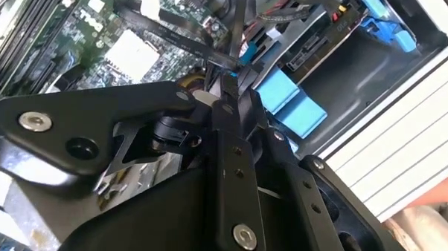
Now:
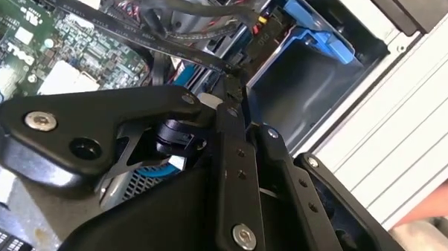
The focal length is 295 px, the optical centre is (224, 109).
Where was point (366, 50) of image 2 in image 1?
[424, 41]
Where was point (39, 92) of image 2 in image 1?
[104, 58]
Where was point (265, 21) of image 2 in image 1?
[344, 10]
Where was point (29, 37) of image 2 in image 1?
[100, 6]
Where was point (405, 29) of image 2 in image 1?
out of view
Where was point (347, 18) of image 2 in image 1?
[416, 12]
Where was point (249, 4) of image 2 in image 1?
out of view
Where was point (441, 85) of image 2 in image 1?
out of view
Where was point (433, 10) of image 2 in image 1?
out of view
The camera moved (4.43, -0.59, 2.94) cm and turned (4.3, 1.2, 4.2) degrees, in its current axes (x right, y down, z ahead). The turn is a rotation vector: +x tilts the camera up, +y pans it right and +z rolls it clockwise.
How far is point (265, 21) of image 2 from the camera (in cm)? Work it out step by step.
Same point in image 1: (344, 10)
Lens distortion: small
Corrected for the turn = (344, 10) rotated by (-4.3, -1.2, -4.2) degrees = (328, 27)
Disparity in x = 328 − 265 = 63 px
Pixels from centre = 328 − 224 = 104 px
Depth = (focal length × move right − pixels from centre × move ahead) / disparity = (295 × 4.43 − 104 × 2.94) / 63 = (1306.85 − 305.76) / 63 = 1001.09 / 63 = 15.9 cm
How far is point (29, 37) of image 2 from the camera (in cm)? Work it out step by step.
Same point in image 1: (100, 6)
Lens distortion: small
Corrected for the turn = (100, 6) rotated by (-4.3, -1.2, -4.2) degrees = (89, 39)
Disparity in x = 89 − 29 = 60 px
Pixels from centre = 89 − 224 = -135 px
Depth = (focal length × move right − pixels from centre × move ahead) / disparity = (295 × 4.43 − (-135) × 2.94) / 60 = (1306.85 − (-396.9)) / 60 = 1703.75 / 60 = 28.4 cm
